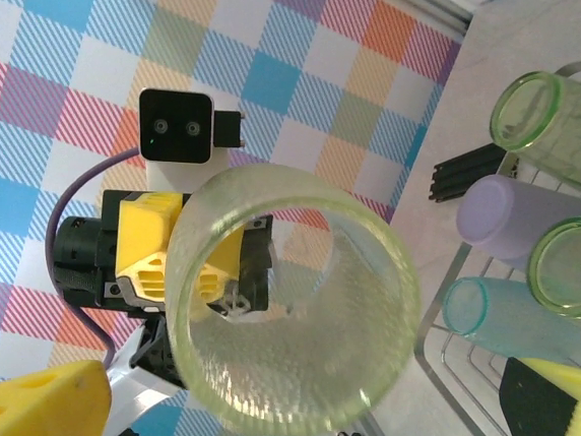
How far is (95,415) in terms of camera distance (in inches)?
3.46

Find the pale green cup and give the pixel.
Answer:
(294, 309)

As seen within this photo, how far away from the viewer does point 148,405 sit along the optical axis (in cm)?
36.2

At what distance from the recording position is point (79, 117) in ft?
2.168

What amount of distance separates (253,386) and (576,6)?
0.625 m

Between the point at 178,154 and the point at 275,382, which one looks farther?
the point at 178,154

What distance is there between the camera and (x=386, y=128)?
30.96 inches

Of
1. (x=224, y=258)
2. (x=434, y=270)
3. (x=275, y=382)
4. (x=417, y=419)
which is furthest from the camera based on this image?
(x=434, y=270)

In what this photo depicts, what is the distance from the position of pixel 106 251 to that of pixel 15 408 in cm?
17.0

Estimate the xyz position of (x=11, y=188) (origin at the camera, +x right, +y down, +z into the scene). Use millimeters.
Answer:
(-455, -48, 656)

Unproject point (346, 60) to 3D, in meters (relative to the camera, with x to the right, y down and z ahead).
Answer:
(0.105, -0.292, 0.744)

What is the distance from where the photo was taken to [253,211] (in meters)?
0.085

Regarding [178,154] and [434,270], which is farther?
[434,270]

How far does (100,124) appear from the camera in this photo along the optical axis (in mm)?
670

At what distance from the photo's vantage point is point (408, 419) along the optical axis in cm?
54.0

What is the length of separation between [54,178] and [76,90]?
0.485ft

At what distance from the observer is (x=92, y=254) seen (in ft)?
0.924

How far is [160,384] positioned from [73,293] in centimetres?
11.2
